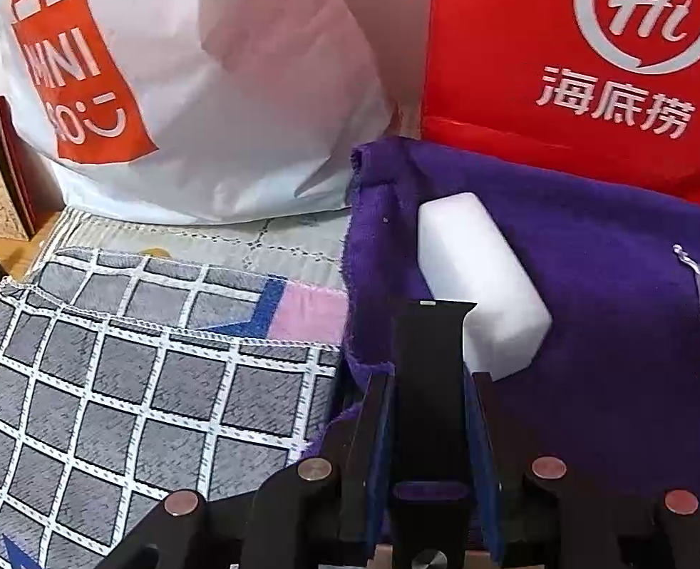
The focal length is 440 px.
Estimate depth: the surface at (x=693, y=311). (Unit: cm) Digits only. 20.9
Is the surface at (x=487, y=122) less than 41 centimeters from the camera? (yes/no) Yes
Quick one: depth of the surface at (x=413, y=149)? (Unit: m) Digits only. 0.249
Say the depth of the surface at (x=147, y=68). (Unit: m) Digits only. 0.149
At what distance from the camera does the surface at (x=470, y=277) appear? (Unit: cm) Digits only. 18.1
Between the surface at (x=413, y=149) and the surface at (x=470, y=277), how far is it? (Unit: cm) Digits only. 10.4
